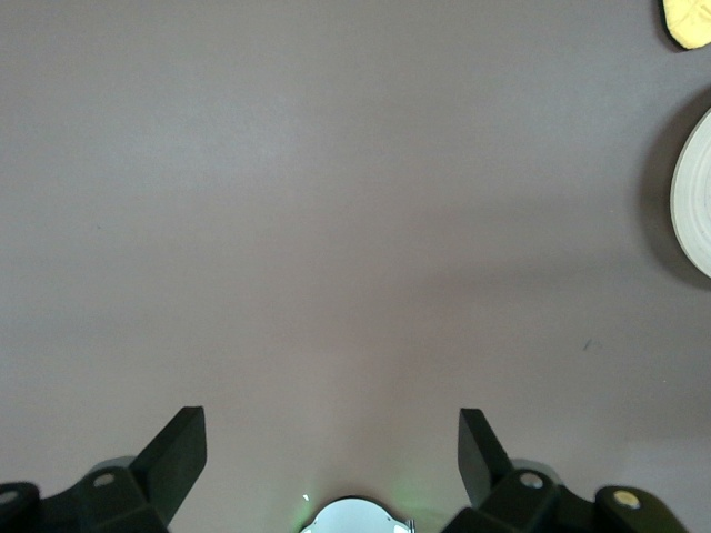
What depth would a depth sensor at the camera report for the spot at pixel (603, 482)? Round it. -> 70 centimetres
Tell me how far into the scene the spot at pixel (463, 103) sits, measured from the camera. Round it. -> 57 centimetres
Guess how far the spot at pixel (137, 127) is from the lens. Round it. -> 59 centimetres
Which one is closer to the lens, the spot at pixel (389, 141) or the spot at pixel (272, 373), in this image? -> the spot at pixel (389, 141)
